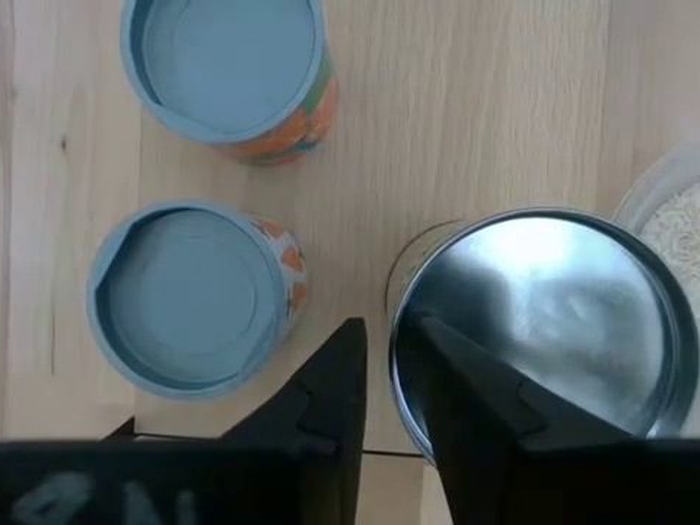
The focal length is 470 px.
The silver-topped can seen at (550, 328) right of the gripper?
yep

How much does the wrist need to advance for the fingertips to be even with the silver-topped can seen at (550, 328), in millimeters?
8

